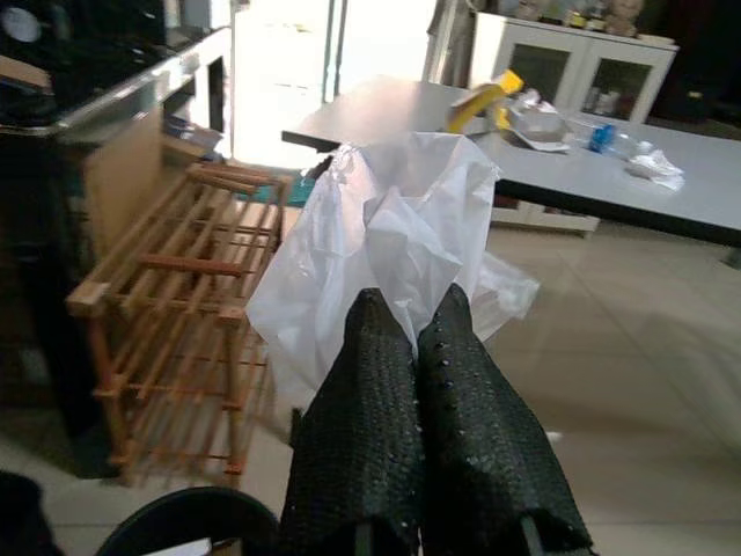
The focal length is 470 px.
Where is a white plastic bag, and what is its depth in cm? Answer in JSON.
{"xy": [394, 233], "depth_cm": 8.7}
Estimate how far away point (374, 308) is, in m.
0.07
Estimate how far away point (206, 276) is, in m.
0.72
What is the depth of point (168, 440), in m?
0.95
